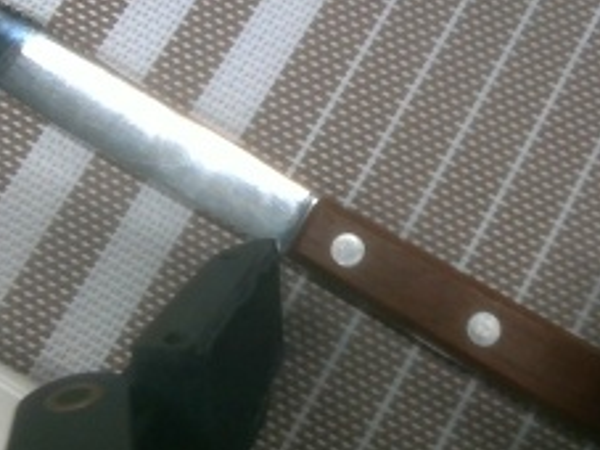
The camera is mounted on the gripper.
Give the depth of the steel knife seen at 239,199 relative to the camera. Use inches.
Around 4.7 inches.
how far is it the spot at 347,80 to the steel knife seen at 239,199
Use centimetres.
They're about 3.5 centimetres apart.
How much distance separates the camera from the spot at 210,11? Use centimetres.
It's about 13.0 centimetres away.
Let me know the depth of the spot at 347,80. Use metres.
Approximately 0.125 metres.
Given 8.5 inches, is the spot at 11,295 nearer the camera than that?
yes
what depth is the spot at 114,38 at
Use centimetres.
The camera is 13.2 centimetres from the spot at 114,38.
